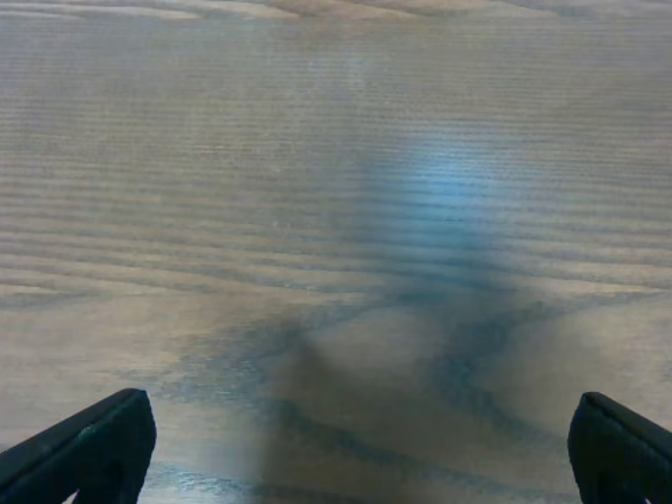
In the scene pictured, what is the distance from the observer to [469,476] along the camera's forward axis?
0.17 m

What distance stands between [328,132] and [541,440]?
0.17 metres

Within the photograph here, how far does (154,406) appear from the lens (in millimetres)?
186

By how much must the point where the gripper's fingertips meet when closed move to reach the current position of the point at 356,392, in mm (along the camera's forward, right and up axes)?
(88, 5, -23)

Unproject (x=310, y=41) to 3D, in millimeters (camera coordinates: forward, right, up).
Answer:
(271, -15, 125)

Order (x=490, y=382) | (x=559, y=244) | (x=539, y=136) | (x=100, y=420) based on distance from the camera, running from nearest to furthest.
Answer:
(x=100, y=420) → (x=490, y=382) → (x=559, y=244) → (x=539, y=136)

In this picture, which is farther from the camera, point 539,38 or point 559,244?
point 539,38

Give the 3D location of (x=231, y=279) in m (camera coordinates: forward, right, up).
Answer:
(0.207, -0.047, -0.012)

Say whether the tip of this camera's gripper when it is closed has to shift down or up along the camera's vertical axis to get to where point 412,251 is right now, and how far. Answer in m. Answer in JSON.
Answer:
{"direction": "up", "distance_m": 0.034}

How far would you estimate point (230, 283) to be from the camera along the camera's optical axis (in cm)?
20.7

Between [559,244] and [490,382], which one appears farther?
[559,244]

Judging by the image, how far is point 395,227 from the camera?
21.4 cm

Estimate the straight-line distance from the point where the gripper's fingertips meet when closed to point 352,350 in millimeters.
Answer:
95

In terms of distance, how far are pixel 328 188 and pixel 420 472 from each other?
0.13 metres

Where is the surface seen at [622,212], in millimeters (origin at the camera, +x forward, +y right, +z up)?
(210, 137, 19)

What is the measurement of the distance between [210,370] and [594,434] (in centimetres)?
14.7

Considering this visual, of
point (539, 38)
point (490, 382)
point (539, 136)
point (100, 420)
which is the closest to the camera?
point (100, 420)

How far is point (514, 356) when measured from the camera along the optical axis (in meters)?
0.18

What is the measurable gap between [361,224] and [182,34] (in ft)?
0.56

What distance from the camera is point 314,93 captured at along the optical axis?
0.829 ft

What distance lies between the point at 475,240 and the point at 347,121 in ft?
0.31

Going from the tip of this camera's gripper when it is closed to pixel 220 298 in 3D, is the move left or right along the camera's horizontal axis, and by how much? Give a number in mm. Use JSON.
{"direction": "left", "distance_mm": 54}

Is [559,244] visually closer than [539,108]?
Yes

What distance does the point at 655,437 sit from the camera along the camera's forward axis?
6.9 cm

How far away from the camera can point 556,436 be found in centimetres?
17.1

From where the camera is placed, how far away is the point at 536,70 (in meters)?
0.25

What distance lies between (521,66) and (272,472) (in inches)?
9.57
